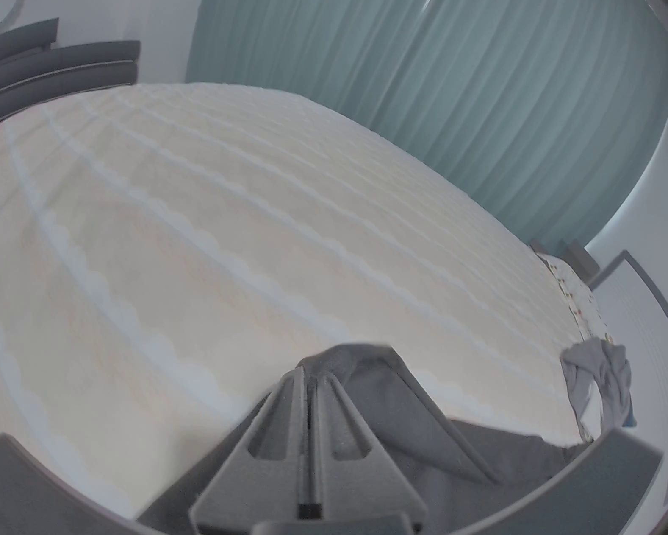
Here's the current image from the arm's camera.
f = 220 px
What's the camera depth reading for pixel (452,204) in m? ~0.590 m
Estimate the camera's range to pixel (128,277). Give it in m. ~0.100 m
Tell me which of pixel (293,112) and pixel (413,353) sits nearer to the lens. pixel (413,353)
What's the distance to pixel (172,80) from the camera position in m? ~1.171 m
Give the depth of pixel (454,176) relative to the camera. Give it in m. ~1.180 m
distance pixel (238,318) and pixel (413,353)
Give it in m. ~0.133 m
